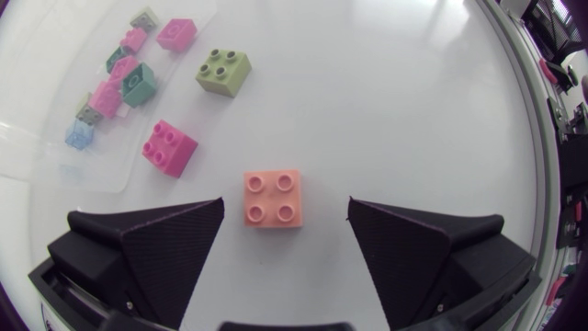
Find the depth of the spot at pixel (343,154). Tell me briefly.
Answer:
The spot at pixel (343,154) has a depth from the camera of 13.0 centimeters.
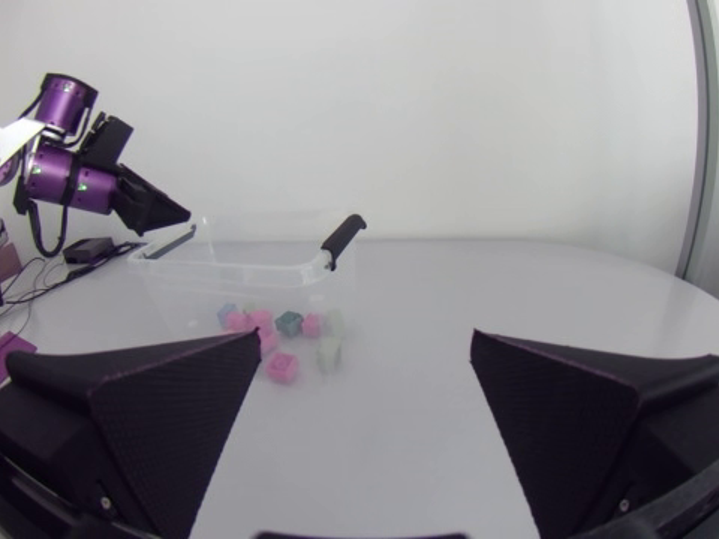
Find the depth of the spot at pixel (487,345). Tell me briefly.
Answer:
The spot at pixel (487,345) has a depth from the camera of 9.1 centimeters.
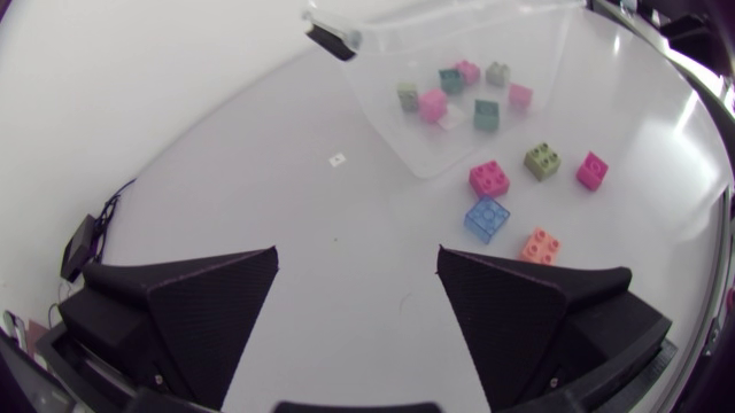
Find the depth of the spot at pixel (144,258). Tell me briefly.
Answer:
The spot at pixel (144,258) has a depth from the camera of 33.3 centimeters.
